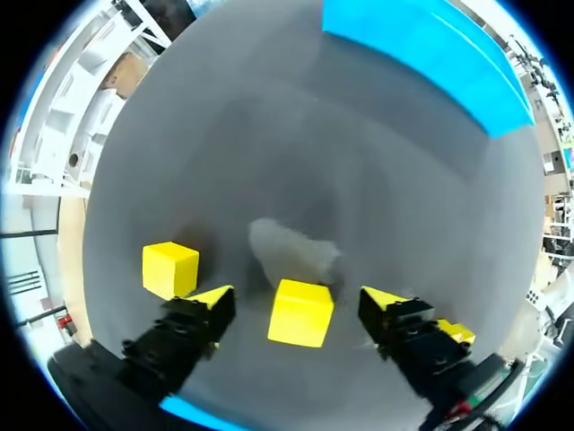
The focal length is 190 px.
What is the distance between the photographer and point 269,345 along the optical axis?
0.121 m

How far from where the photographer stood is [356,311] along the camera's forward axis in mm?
119

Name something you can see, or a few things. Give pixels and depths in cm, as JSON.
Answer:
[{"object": "yellow cube", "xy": [300, 312], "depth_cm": 8.9}]

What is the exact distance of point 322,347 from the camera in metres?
0.120

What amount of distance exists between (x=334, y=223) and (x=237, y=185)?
6.9 cm

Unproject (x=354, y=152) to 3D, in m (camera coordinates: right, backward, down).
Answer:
(0.040, -0.118, -0.045)

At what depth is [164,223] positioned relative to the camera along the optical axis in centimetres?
12.2

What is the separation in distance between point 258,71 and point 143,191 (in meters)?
0.141

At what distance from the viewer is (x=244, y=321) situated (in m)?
0.121

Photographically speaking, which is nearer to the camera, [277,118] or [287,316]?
[287,316]

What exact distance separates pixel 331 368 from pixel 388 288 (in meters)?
0.084

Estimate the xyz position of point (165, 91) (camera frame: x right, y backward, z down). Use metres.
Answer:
(-0.130, -0.121, -0.128)

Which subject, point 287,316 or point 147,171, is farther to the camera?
point 147,171

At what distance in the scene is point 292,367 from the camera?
121 mm

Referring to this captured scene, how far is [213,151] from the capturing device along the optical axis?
4.75 inches

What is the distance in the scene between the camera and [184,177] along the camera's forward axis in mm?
121

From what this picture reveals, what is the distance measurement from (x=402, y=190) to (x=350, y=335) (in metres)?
0.113
